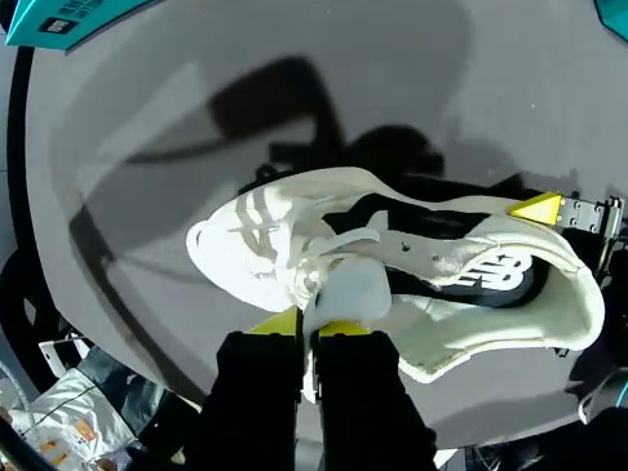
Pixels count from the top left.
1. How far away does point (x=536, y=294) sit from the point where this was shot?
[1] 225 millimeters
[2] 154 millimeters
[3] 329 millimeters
2
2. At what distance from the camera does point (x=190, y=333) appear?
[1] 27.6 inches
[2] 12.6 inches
2
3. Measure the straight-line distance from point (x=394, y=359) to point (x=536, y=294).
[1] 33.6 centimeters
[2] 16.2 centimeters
2
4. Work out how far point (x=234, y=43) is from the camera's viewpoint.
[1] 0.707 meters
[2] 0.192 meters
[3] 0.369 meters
2
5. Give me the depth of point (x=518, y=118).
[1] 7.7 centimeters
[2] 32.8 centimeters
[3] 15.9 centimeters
3
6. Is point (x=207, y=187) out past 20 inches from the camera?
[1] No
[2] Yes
1
